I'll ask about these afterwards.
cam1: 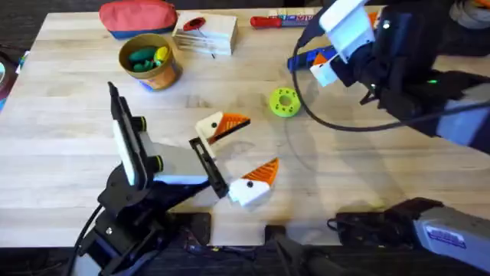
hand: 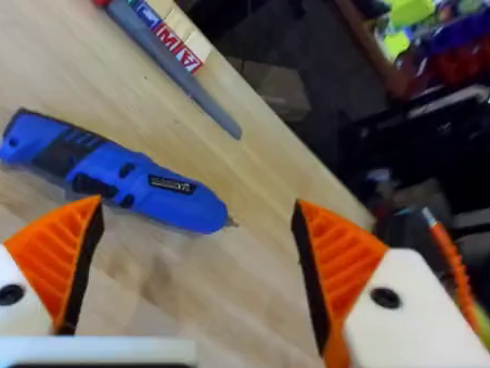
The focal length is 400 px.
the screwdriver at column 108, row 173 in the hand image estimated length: 201 mm
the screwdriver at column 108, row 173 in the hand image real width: 45 mm
